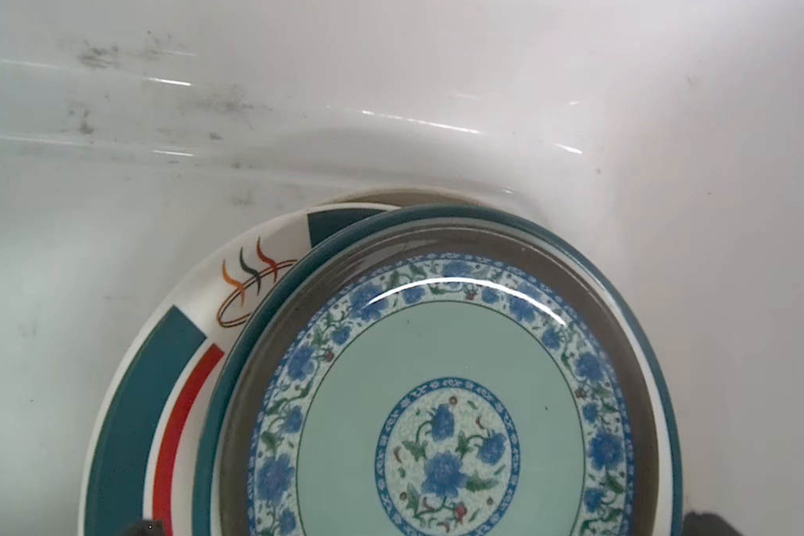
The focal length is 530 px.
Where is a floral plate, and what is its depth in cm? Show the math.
Location: (441, 443)
Edge pixels: (198, 469), (676, 460)
Apparent span = √((676 - 198)² + (469 - 460)²) = 478 px
Actual span ≈ 17.8 cm
Distance = focal length × actual span / apparent span = 530 × 17.8 / 478 = 19.7 cm
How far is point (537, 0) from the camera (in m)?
0.19
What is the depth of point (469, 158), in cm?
25.1
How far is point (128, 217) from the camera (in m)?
0.20
